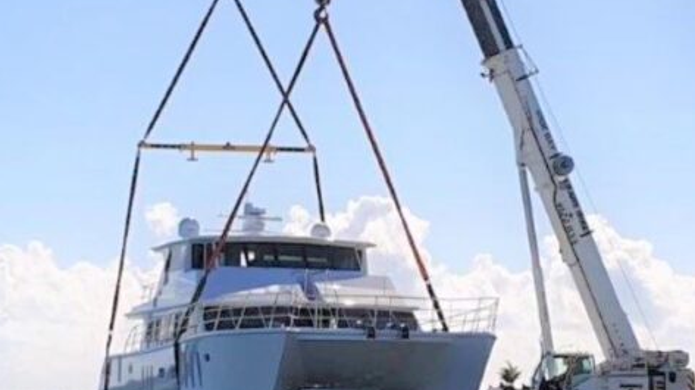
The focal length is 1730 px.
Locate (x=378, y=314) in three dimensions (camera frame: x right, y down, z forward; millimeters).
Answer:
(705, 2735, 39895)

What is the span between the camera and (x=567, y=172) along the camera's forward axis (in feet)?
135

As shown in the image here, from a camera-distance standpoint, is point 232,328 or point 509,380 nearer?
point 232,328

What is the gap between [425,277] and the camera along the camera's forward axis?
38.9 metres

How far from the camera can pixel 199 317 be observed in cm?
4137

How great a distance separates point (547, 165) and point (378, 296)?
5.46 m

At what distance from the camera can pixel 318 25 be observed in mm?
39754

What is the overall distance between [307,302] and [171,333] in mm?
6879

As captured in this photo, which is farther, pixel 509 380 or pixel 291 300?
pixel 509 380

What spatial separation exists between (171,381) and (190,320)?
2576mm

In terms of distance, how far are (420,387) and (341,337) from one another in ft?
10.8

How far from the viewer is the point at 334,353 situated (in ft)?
121

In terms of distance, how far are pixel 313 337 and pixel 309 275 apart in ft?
19.1

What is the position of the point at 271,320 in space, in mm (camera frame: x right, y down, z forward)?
(-1668, 2737, 38193)

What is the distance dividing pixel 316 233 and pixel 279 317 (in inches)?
198

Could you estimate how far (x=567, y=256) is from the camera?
4154cm

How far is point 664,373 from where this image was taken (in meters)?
40.0

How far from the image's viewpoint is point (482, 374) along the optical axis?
3826 cm

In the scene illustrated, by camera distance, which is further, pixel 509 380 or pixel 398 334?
pixel 509 380

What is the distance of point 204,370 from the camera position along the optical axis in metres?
40.5

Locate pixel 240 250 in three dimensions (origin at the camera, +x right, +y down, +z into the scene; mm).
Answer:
(-2635, 1383, 43173)
